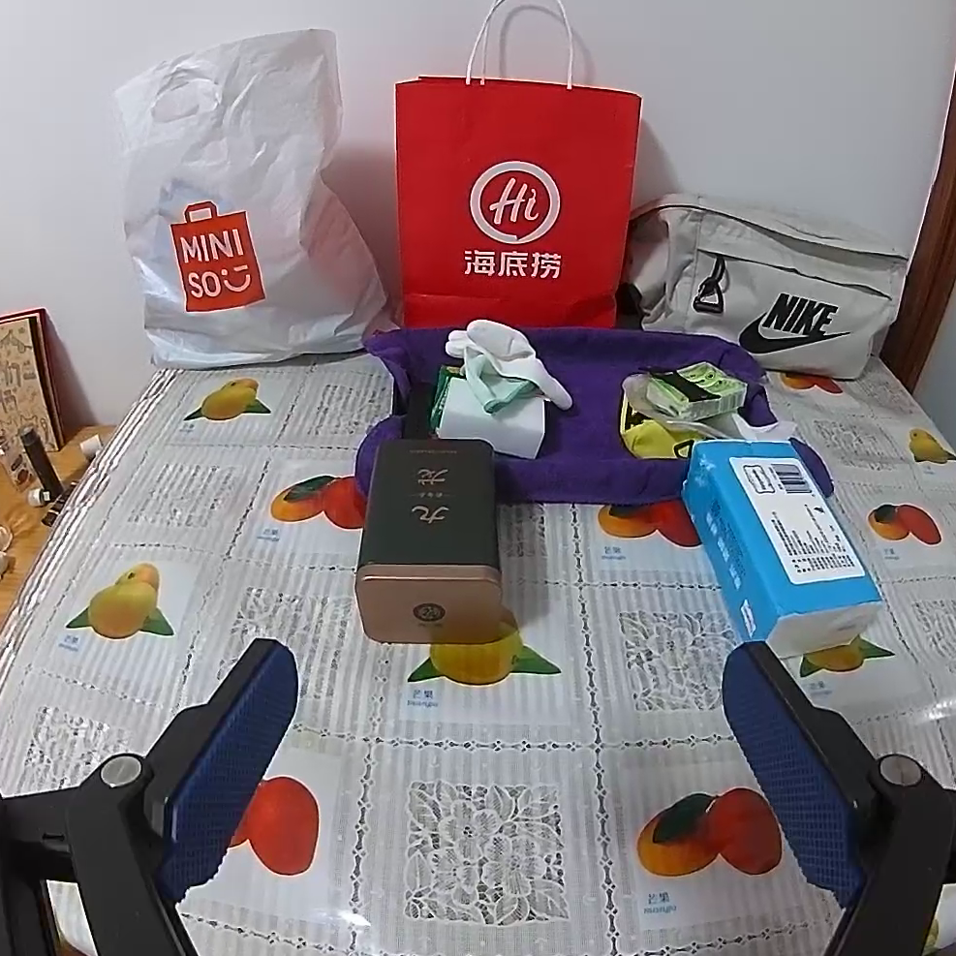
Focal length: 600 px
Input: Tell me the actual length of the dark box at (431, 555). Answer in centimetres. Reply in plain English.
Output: The longest visible dimension of the dark box at (431, 555) is 13.4 centimetres.
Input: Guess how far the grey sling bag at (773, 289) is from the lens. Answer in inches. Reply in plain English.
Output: The depth of the grey sling bag at (773, 289) is 22.3 inches.
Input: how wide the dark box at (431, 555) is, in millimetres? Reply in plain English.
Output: Side to side, the width of the dark box at (431, 555) is about 77 millimetres.
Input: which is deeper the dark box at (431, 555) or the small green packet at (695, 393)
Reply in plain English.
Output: For the dark box at (431, 555) versus the small green packet at (695, 393), the deeper object is the small green packet.
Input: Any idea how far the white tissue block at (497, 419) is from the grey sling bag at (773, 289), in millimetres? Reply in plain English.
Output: The white tissue block at (497, 419) and the grey sling bag at (773, 289) sit about 350 millimetres from each other.
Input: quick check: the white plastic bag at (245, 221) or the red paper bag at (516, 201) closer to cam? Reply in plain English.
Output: Looking at the white plastic bag at (245, 221) and the red paper bag at (516, 201), the camera sits closer to the white plastic bag.
